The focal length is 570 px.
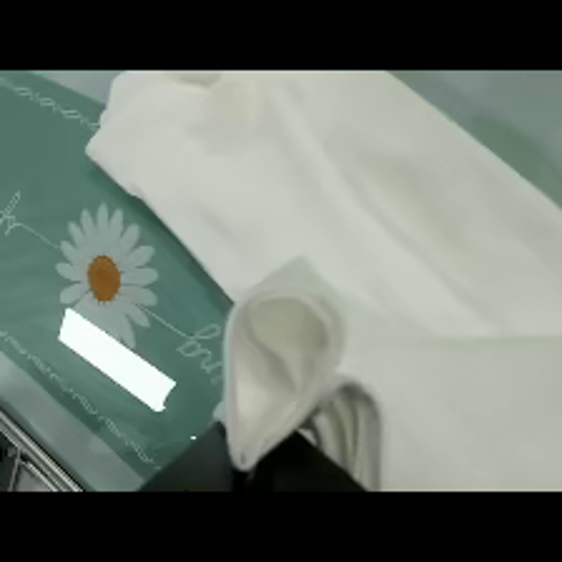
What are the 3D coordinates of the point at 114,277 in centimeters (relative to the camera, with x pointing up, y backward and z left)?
(3.1, -50.2, 11.3)

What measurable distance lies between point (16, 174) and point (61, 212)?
2.97 inches

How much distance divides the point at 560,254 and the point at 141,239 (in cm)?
30.6

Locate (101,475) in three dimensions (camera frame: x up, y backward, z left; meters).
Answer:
(-0.152, -0.535, 0.132)

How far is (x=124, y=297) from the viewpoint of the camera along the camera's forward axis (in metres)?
0.497

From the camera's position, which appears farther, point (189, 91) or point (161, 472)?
point (189, 91)

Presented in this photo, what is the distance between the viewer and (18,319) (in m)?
0.562

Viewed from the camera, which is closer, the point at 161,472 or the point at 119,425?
the point at 161,472

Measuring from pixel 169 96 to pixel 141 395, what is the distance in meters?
0.246

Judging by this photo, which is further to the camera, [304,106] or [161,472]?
[304,106]

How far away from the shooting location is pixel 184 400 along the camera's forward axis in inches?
18.48

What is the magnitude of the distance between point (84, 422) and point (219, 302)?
19.6cm

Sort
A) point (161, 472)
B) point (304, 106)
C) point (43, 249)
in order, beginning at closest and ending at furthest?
point (161, 472)
point (304, 106)
point (43, 249)

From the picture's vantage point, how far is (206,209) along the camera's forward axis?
1.407ft

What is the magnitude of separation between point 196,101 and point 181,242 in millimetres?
107

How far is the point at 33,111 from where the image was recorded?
542 millimetres

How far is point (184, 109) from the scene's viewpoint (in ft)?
1.449

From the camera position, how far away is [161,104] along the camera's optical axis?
451mm

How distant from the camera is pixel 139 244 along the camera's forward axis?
1.580 ft

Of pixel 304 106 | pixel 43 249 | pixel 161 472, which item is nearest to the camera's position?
pixel 161 472

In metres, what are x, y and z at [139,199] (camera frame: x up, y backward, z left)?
(0.094, -0.476, 0.087)

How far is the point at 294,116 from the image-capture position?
396 millimetres
